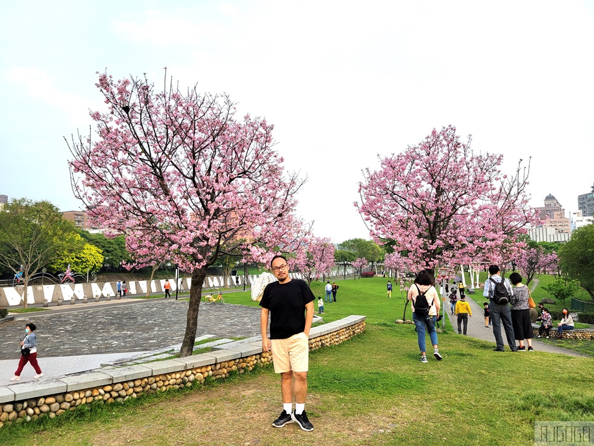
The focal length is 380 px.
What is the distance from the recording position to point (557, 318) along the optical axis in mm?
28891

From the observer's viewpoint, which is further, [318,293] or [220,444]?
[318,293]

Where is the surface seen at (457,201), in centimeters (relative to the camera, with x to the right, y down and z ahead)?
(614, -81, 1443)

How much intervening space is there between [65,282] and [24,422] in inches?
2112

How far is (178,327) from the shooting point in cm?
1845

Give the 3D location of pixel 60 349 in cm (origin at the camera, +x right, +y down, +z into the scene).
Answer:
(-868, 464, 1384)

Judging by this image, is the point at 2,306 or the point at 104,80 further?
the point at 2,306

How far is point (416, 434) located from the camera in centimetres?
453

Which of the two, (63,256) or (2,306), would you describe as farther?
(63,256)

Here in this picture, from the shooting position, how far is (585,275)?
34844mm

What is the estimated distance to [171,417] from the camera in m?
5.49

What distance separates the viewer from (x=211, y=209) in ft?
30.8

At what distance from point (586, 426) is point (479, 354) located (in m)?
5.10

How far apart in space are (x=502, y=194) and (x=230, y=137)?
1148 cm

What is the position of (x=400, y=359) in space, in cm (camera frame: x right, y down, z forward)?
(246, 324, 895)

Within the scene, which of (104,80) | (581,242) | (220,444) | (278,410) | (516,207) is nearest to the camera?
(220,444)

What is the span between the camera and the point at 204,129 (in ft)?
32.3

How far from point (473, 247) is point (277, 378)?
9873 mm

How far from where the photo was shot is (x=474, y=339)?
40.8 feet

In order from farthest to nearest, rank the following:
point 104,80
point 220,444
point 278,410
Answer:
point 104,80 → point 278,410 → point 220,444

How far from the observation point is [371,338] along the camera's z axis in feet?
41.7

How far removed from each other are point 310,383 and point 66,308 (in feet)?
96.0

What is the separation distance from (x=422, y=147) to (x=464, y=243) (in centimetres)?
417
